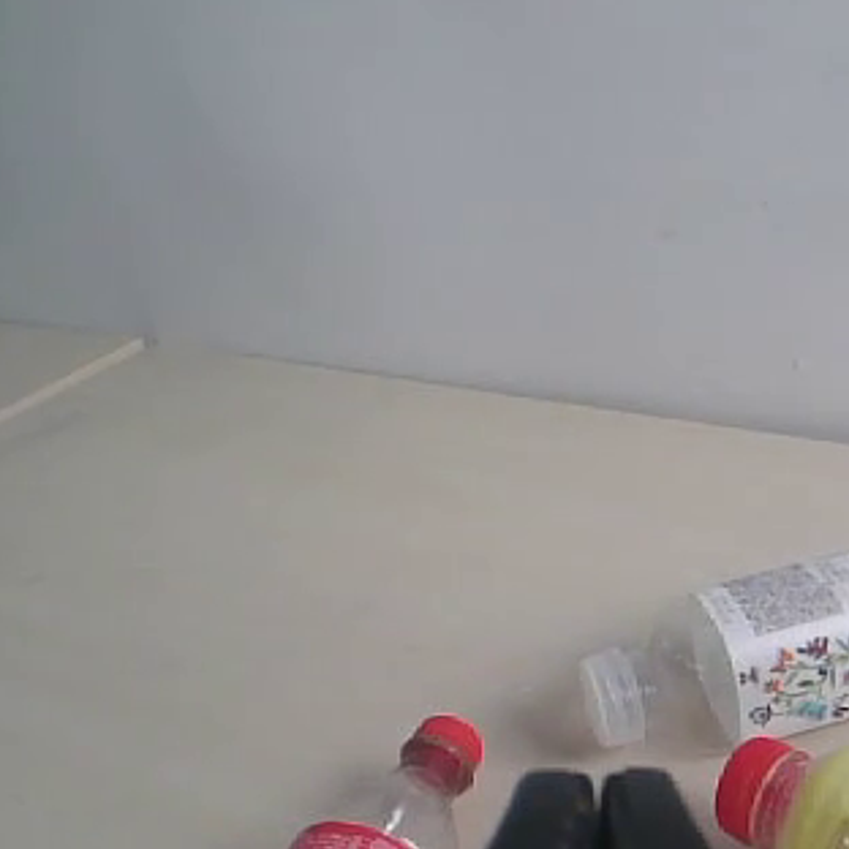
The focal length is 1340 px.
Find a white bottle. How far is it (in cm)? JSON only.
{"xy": [801, 646], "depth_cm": 56.0}
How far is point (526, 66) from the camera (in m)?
0.815
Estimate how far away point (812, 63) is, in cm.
72.3
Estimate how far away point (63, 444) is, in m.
0.974
